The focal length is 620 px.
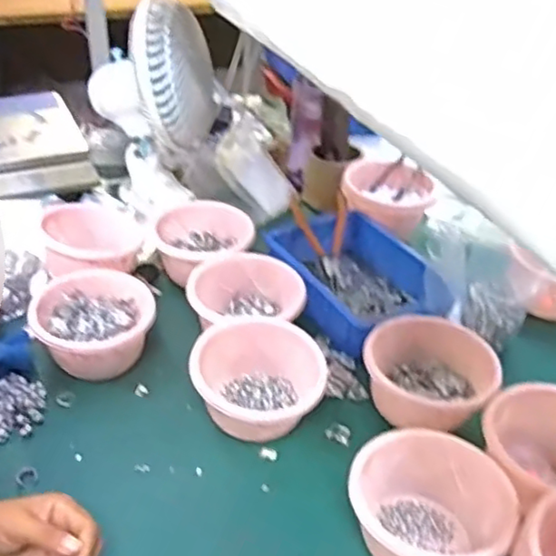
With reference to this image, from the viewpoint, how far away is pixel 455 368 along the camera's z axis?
773 millimetres

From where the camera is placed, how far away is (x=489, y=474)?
0.589 meters

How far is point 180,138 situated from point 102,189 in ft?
0.737

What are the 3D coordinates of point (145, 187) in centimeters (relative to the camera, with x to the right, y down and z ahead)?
(-23.3, -15.8, 109.2)

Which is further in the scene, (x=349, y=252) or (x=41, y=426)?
(x=349, y=252)

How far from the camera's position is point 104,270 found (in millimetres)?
817

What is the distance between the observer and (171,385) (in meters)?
0.772

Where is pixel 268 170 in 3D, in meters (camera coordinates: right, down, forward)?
(-0.020, -0.194, 1.159)

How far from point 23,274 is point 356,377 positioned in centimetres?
49.5

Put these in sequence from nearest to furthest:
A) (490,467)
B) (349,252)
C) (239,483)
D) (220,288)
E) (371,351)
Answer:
1. (490,467)
2. (239,483)
3. (371,351)
4. (220,288)
5. (349,252)

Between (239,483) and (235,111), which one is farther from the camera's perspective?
(235,111)

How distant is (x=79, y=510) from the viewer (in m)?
0.523

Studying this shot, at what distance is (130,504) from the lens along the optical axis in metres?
0.622

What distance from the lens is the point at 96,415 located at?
0.718 meters

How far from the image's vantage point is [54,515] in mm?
515

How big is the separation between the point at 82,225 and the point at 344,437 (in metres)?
0.482

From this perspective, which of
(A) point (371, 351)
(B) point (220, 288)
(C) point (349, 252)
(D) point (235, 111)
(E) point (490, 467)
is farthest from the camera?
(D) point (235, 111)

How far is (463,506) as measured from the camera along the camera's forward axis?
0.616 meters

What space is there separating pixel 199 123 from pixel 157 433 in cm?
49.3

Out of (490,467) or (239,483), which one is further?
(239,483)

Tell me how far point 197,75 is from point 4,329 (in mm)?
460

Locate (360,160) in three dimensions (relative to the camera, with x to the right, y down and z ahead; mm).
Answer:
(134, -190, 1063)

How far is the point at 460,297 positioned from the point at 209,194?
46.6 cm
